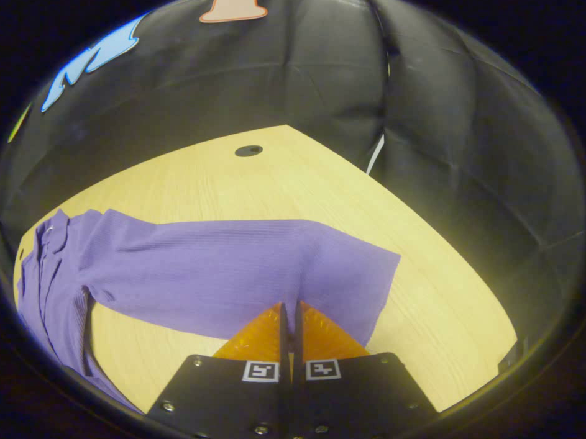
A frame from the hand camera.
Query: Which is the more distant of the worktop at (276, 177) and the sleeve at (238, 269)?
A) the worktop
B) the sleeve
Result: A) the worktop
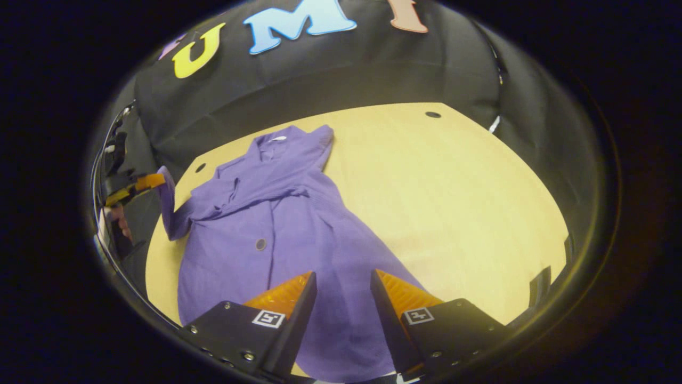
Query: Which is the more distant of the spot at pixel (213, 204) and the light wooden table at (442, 186)?
A) the spot at pixel (213, 204)
B) the light wooden table at (442, 186)
Result: A) the spot at pixel (213, 204)
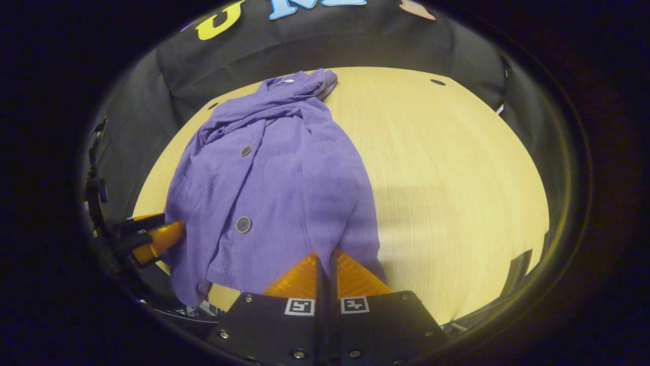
Query: Which is the more distant of the spot at pixel (369, 222) and the cardigan at (274, 178)?
A) the spot at pixel (369, 222)
B) the cardigan at (274, 178)
Result: B) the cardigan at (274, 178)
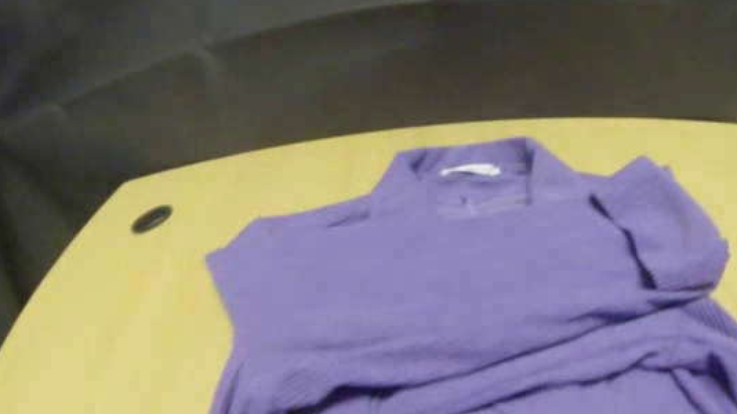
Query: Which is the more distant of the purple knitted garment at (497, 323) and the spot at pixel (330, 90)?
A) the spot at pixel (330, 90)
B) the purple knitted garment at (497, 323)
Result: A) the spot at pixel (330, 90)
